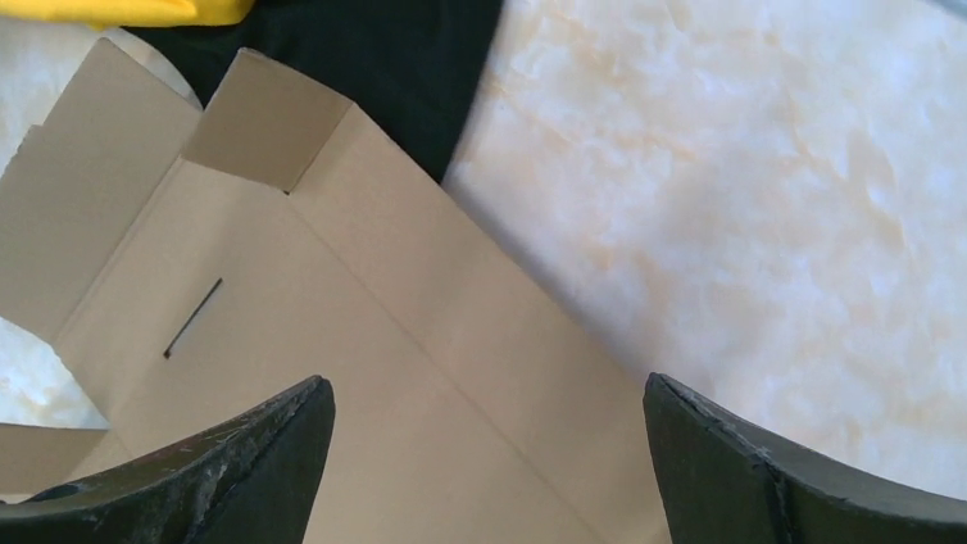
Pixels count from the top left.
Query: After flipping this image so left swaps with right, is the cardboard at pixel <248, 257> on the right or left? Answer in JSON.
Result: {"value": "right"}
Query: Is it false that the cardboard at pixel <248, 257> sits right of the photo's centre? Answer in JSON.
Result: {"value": "yes"}
